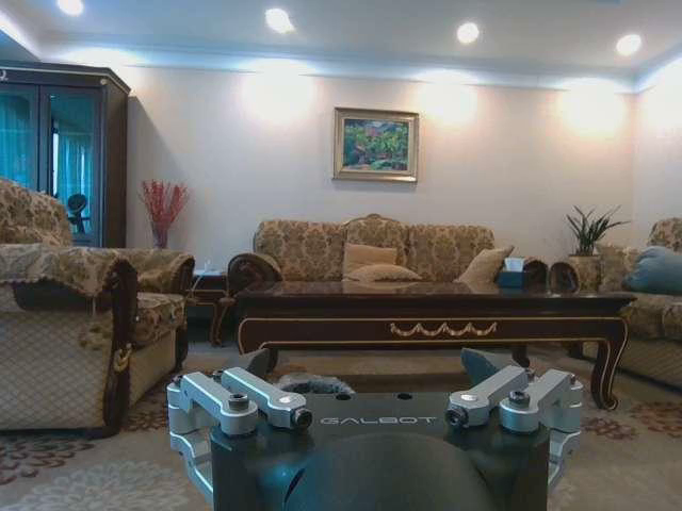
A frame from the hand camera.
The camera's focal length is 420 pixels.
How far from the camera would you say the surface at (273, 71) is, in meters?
3.912
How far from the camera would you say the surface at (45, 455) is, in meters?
1.379
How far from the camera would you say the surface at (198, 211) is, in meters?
3.837
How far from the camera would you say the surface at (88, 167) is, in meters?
3.385
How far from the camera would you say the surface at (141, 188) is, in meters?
3.784
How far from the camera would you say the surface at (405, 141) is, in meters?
4.037
